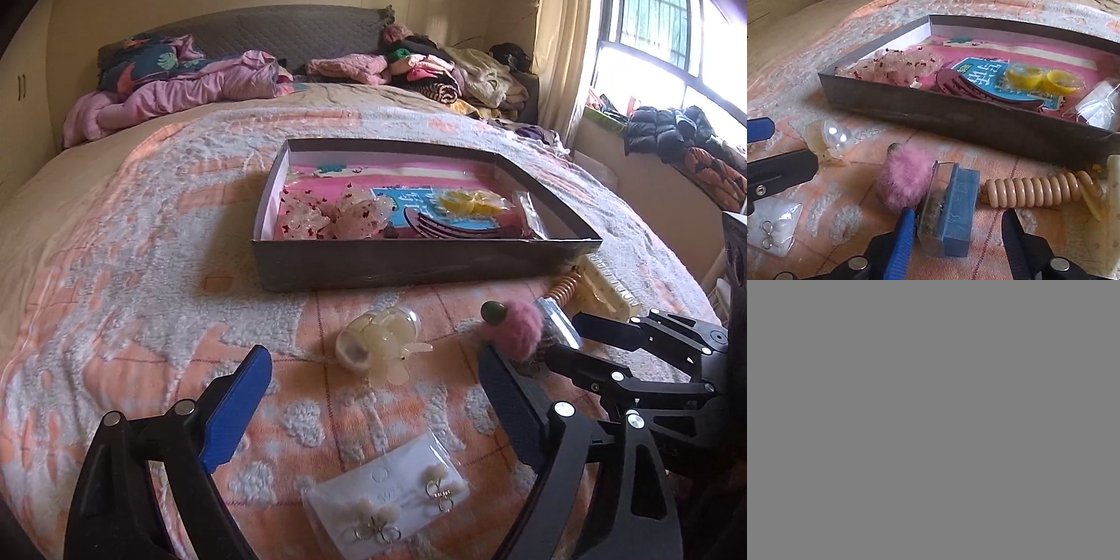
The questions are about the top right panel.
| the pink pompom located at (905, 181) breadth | 3 centimetres |
